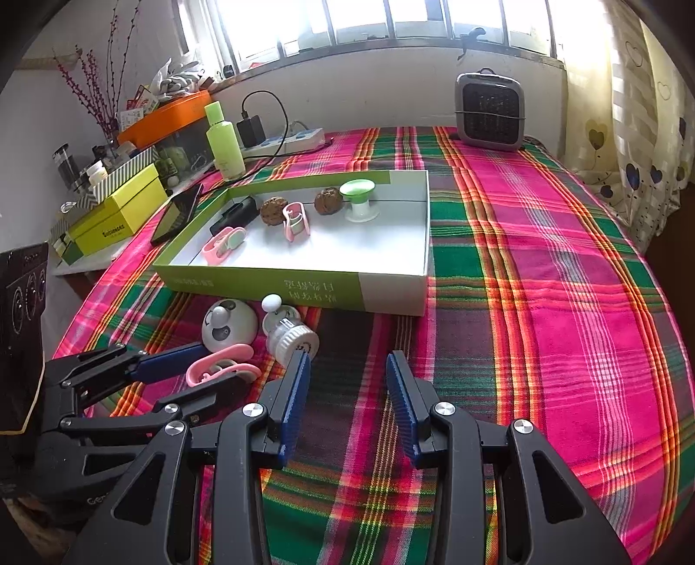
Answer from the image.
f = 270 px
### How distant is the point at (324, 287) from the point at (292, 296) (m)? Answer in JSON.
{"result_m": 0.028}

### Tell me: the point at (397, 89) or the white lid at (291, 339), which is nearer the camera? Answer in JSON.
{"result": "white lid at (291, 339)"}

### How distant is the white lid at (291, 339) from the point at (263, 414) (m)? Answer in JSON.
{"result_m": 0.066}

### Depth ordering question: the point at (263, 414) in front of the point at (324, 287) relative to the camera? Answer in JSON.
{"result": true}

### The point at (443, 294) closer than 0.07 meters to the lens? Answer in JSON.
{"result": false}

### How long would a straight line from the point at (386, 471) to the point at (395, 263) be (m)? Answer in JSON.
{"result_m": 0.143}

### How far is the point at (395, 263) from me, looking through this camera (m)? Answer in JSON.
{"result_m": 0.200}

